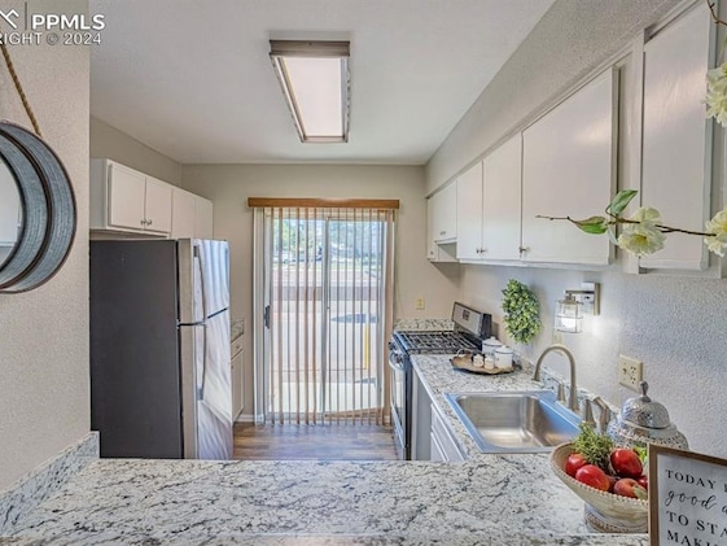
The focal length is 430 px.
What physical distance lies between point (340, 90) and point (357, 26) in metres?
0.48

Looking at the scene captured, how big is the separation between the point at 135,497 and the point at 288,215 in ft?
10.4

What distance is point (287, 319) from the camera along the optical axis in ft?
13.2

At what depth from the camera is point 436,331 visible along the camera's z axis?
13.1 feet

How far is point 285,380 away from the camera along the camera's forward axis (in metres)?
4.08

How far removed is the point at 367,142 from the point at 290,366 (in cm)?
216

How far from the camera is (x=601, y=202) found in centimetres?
120

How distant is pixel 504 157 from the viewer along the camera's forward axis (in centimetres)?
200

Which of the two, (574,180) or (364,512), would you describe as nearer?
(364,512)

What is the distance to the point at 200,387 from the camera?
7.94ft

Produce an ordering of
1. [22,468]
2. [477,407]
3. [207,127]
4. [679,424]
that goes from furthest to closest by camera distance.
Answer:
1. [207,127]
2. [477,407]
3. [679,424]
4. [22,468]

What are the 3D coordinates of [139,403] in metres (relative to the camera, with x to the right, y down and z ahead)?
(-1.22, 0.71, 2.33)

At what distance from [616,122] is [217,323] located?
2330mm

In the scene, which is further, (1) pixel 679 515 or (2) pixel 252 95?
(2) pixel 252 95

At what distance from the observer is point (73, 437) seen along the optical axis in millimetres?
1073

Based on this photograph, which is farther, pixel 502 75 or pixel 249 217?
pixel 249 217

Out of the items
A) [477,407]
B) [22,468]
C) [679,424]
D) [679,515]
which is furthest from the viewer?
[477,407]

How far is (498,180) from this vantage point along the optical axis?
2083 mm

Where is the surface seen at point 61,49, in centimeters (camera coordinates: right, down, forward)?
(-74, -54, 104)

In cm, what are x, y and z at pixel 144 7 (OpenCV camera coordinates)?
(-78, -95, 153)

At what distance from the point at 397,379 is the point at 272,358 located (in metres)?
1.33

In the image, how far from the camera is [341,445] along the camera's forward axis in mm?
3640

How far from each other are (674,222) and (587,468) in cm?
59
